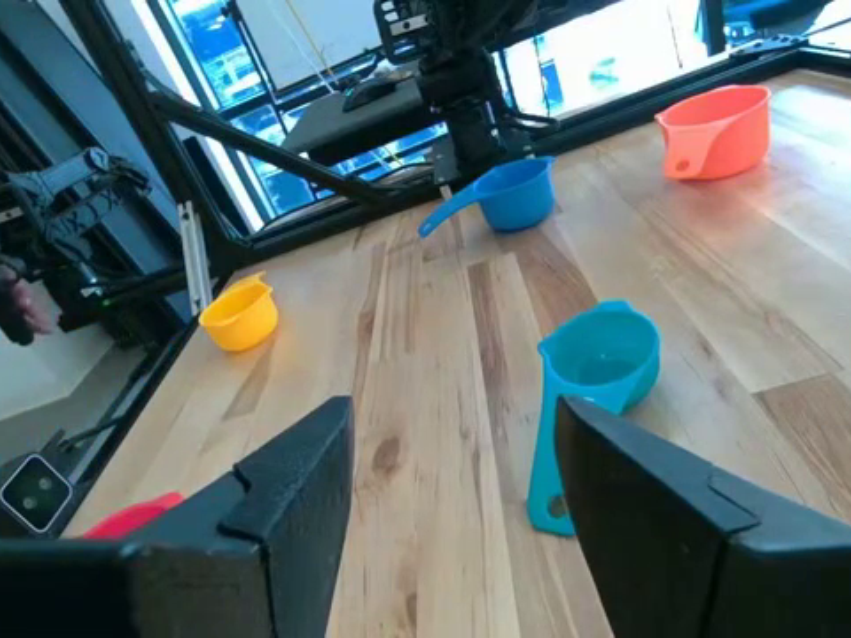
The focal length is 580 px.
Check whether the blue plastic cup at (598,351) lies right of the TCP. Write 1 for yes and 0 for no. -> 1
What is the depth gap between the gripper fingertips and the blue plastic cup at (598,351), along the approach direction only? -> 20.4cm
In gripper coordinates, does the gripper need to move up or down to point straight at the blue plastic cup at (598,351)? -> down
